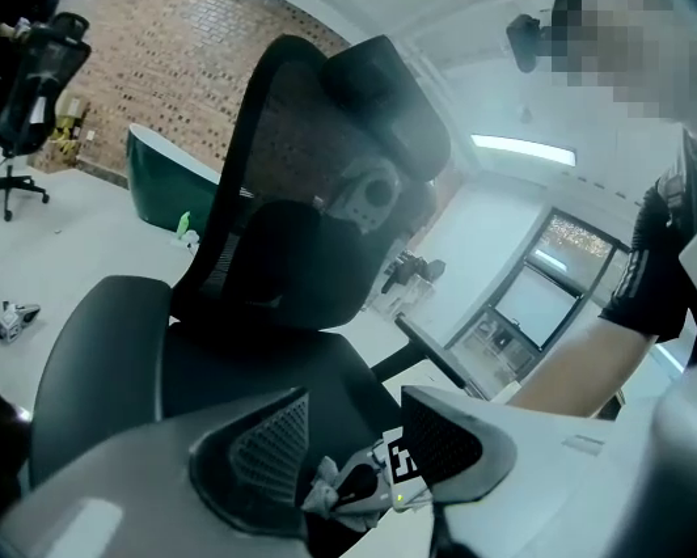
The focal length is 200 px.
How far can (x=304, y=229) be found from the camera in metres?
0.390

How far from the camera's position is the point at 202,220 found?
1.480 m

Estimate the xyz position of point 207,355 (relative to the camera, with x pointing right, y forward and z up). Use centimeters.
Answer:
(-27.6, 32.4, -14.4)

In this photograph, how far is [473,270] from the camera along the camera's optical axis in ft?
7.945

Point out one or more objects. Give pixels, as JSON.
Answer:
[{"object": "cloth", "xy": [326, 482]}, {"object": "seat", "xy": [108, 355]}]

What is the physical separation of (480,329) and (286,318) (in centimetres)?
286.2

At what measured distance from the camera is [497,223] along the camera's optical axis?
91.11 inches

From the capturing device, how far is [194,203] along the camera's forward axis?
1.354 m

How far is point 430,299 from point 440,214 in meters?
1.472

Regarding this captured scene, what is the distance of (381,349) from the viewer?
1.936 metres

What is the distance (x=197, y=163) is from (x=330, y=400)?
226.6 centimetres

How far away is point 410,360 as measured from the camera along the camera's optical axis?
0.491m

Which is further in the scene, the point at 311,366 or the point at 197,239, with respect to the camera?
the point at 197,239

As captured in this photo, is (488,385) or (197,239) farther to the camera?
(488,385)

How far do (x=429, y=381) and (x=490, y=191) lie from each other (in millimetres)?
2836

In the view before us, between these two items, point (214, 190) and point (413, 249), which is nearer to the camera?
point (214, 190)

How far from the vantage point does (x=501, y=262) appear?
2153 mm

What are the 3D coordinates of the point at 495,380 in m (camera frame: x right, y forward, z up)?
(1.963, 2.045, -1.332)
